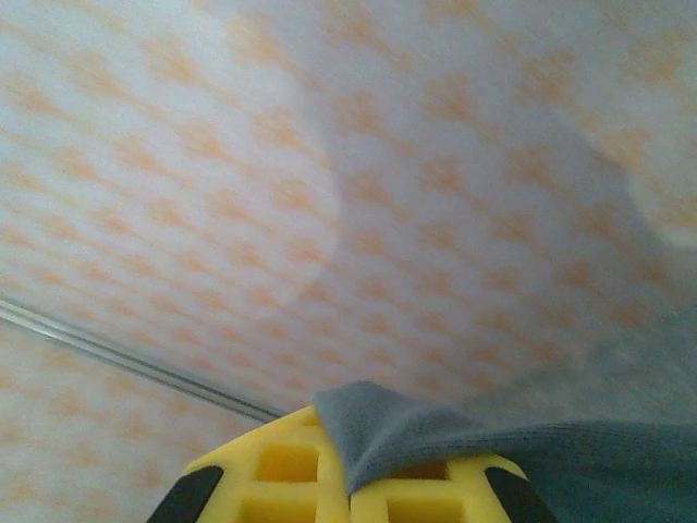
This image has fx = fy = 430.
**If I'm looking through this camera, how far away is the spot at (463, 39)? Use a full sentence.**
The camera sees the spot at (463, 39) at a depth of 38.8 centimetres.

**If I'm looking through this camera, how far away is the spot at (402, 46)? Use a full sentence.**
The camera sees the spot at (402, 46) at a depth of 39.8 centimetres.

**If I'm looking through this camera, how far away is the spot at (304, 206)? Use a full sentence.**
The camera sees the spot at (304, 206) at a depth of 55.1 centimetres.

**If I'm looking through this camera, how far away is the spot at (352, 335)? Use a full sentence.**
The camera sees the spot at (352, 335) at a depth of 74.4 centimetres.

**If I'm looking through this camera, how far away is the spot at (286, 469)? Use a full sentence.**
The camera sees the spot at (286, 469) at a depth of 7.3 centimetres.

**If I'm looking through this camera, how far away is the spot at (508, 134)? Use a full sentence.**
The camera sees the spot at (508, 134) at a depth of 44.9 centimetres.

